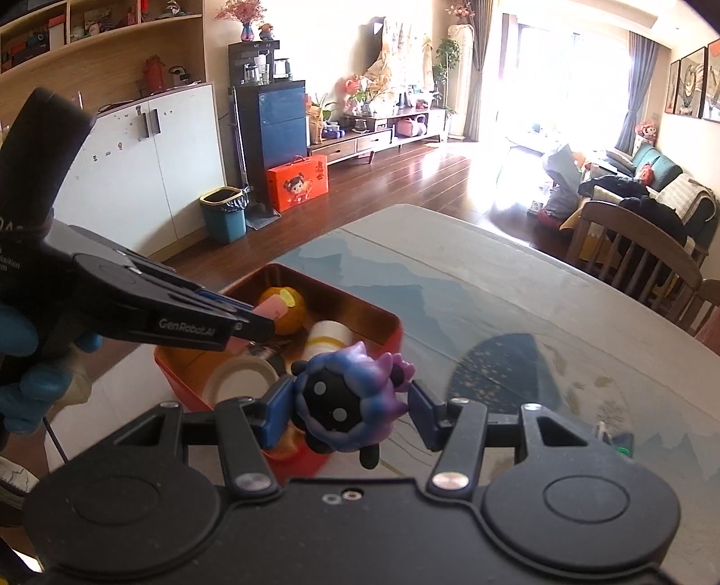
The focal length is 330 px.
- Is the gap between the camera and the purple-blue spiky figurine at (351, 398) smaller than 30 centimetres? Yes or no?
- Yes
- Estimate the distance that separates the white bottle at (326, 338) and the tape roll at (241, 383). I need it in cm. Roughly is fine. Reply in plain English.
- They're about 9 centimetres apart.
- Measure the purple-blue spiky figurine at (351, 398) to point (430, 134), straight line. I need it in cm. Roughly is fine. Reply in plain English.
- Estimated: 428 centimetres.
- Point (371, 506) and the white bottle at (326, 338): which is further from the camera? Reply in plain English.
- Looks like the white bottle at (326, 338).
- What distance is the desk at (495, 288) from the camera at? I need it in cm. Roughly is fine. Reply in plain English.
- Somewhere near 46 centimetres.
